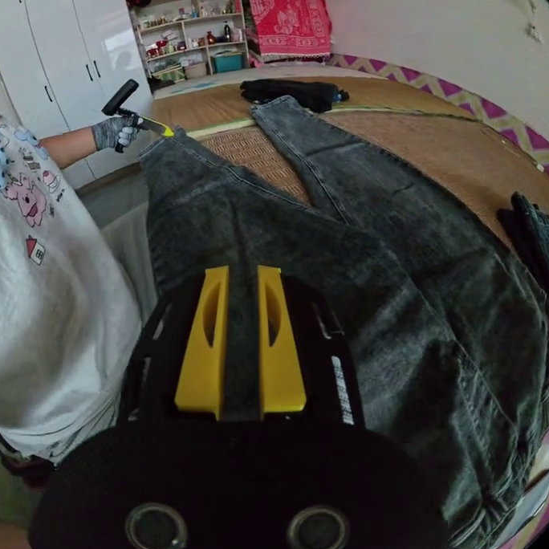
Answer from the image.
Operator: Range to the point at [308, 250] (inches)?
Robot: Its depth is about 14.7 in.
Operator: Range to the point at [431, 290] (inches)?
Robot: Its depth is about 12.4 in.
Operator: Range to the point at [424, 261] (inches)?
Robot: Its depth is about 14.1 in.
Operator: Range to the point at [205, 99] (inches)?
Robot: Its depth is about 43.9 in.
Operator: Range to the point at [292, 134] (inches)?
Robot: Its depth is about 26.9 in.
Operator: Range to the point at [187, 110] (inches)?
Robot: Its depth is about 38.5 in.
